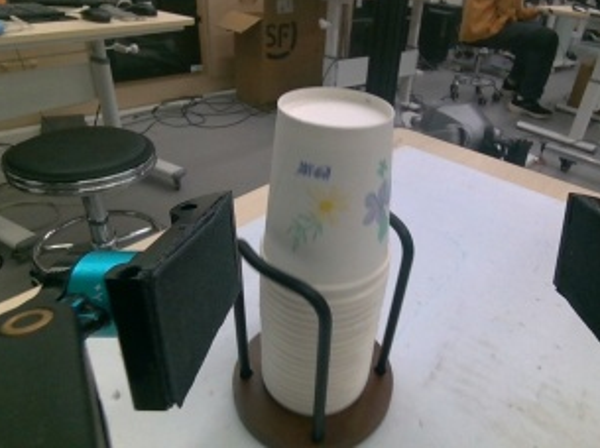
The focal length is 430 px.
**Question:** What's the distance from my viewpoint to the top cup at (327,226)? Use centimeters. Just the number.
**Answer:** 19.2

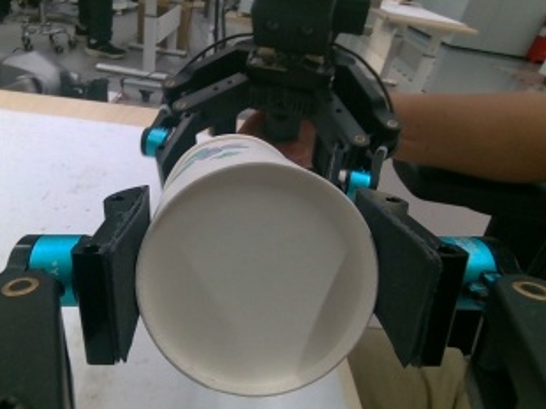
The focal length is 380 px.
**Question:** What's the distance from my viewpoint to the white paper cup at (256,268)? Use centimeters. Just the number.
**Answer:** 8.8

